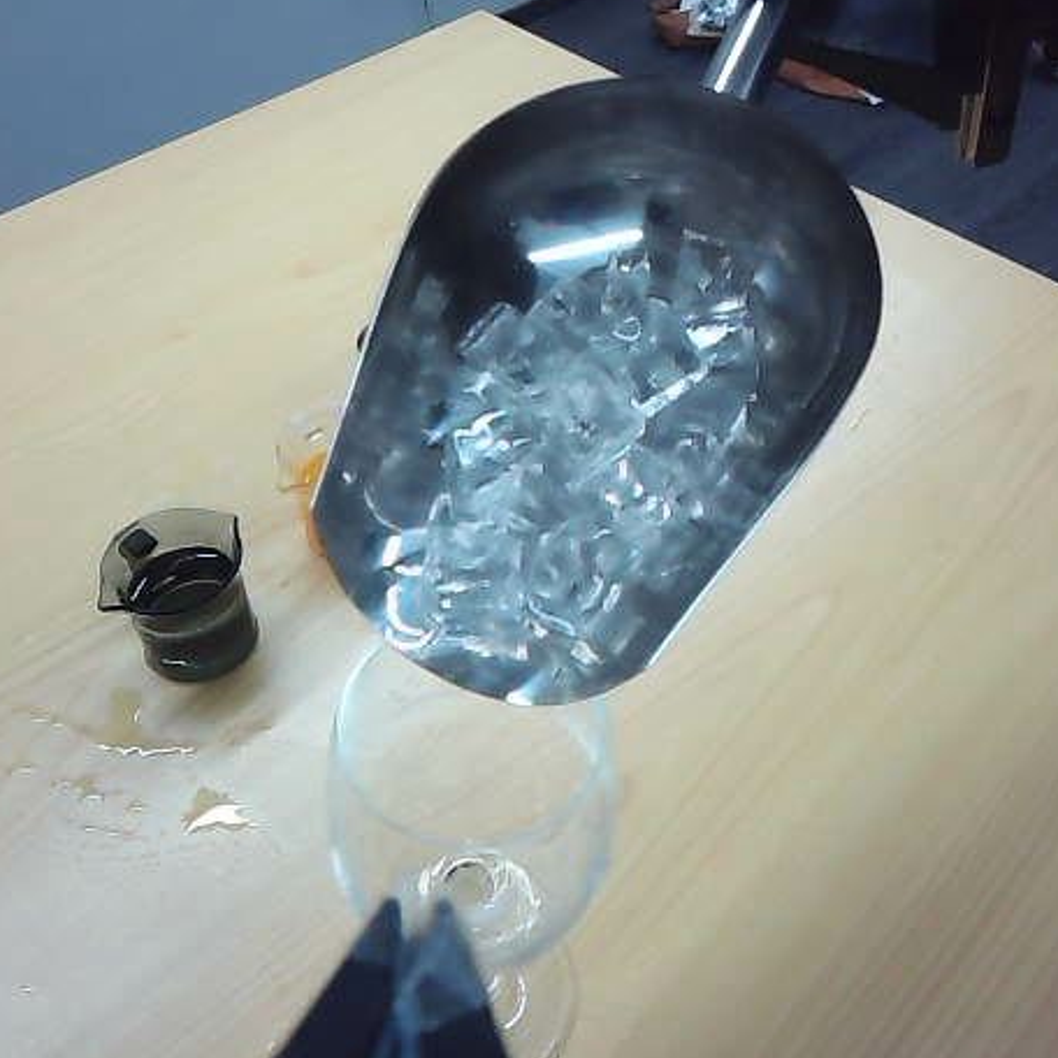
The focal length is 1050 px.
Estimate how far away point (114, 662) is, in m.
0.49
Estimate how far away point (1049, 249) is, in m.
2.06
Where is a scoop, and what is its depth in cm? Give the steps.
Location: (625, 321)
Opposite edges: (385, 634), (770, 117)
Span in the image = sqrt((770 - 385)^2 + (634 - 117)^2) = 645 px
Actual span: about 16.5 cm
Depth = focal length * actual span / span in the image = 1050 * 16.5 / 645 = 26.9 cm
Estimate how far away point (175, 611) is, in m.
0.45
